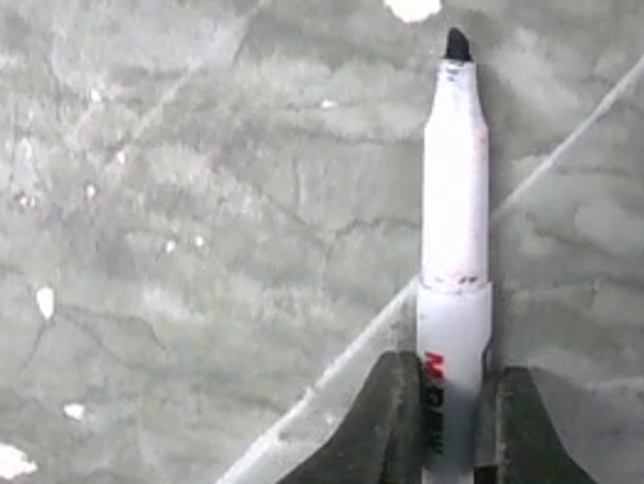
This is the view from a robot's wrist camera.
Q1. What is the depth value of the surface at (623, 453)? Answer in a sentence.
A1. The surface at (623, 453) sits 5.9 inches from the camera.

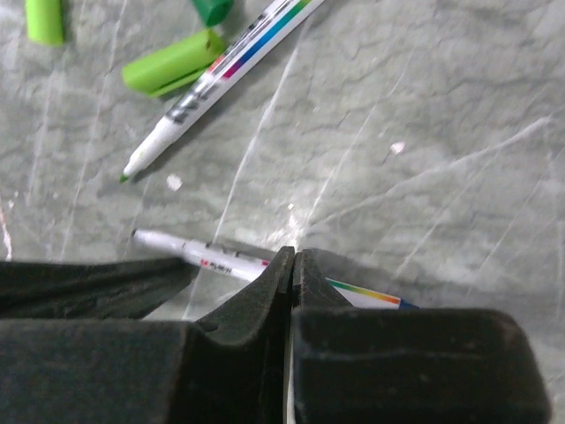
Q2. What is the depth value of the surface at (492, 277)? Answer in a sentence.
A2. The surface at (492, 277) sits 5.2 inches from the camera.

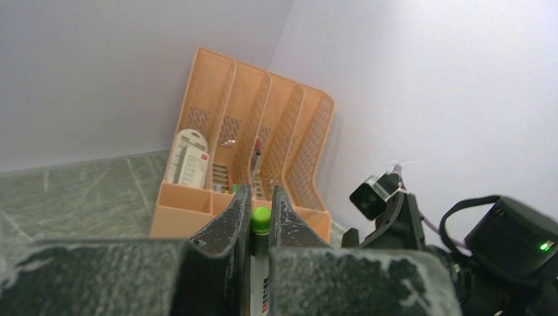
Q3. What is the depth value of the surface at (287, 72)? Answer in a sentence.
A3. The surface at (287, 72) sits 32.2 inches from the camera.

